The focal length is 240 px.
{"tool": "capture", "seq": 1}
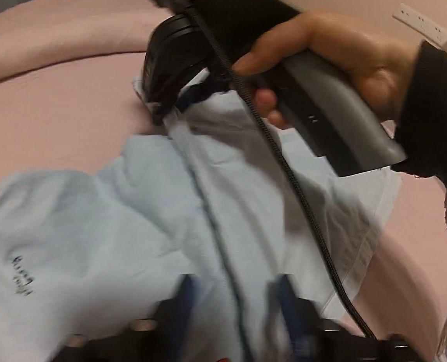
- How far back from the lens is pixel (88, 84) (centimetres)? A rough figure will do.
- 23 cm
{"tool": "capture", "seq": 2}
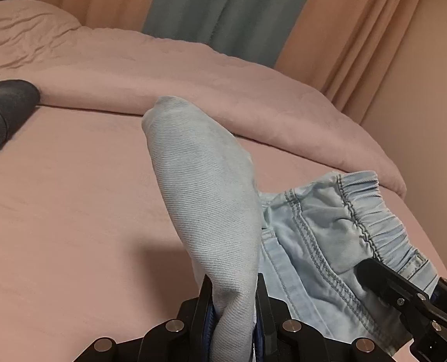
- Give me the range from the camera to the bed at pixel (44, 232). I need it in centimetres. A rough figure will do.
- 17 cm
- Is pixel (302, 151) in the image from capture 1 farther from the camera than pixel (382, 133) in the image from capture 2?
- no
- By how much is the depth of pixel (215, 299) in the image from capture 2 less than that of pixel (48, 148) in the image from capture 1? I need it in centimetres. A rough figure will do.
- 7 cm
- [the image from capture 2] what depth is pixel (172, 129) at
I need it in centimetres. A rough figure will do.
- 11 cm
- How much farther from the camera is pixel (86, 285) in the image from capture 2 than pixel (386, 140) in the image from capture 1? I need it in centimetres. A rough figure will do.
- 5 cm
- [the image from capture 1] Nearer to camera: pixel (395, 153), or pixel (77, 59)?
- pixel (395, 153)
